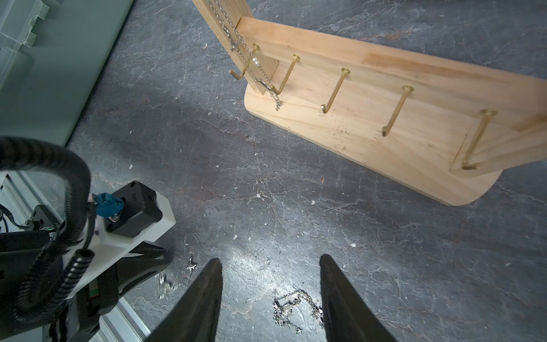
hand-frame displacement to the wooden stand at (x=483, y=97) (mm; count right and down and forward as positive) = (113, -72, 44)
